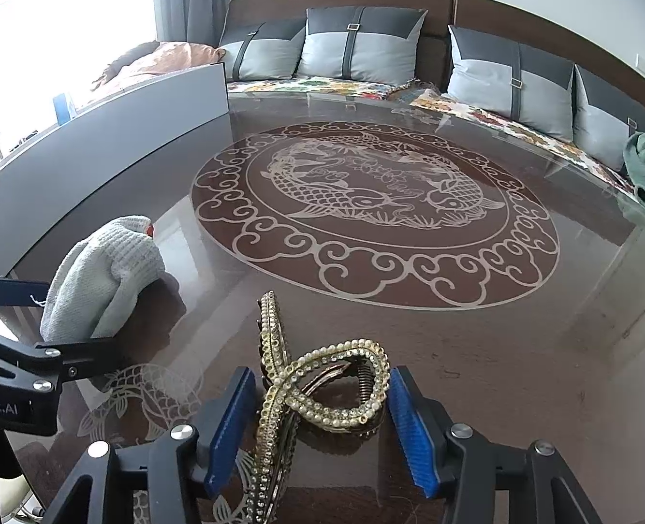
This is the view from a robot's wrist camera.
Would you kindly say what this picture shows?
Robot grippers with black and blue parts reach over a shiny brown table, where a gold hair clip covered in beads lies near a white knitted glove.
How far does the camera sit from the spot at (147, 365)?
12.7 cm
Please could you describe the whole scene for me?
A glossy brown table with a round fish design fills most of the view, with a beaded gold clip between blue-tipped gripper jaws at the front and a whitish glove by another gripper on the left. Behind the table is a brown curved bench with grey cushions and colourful patterned seat covers. Bright light comes in from the upper left, beside a grey curtain.
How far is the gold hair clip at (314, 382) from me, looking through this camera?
10.2 cm
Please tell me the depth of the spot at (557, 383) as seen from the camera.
11.5 cm
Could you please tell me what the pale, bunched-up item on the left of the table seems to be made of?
Knitted fabric
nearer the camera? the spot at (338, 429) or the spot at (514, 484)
The spot at (514, 484)
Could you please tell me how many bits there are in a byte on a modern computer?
Eight bits
